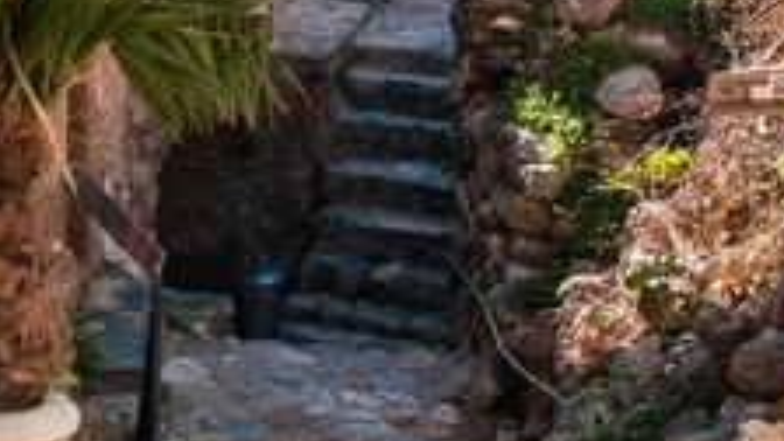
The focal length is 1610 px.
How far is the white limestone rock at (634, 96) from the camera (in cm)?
694.1
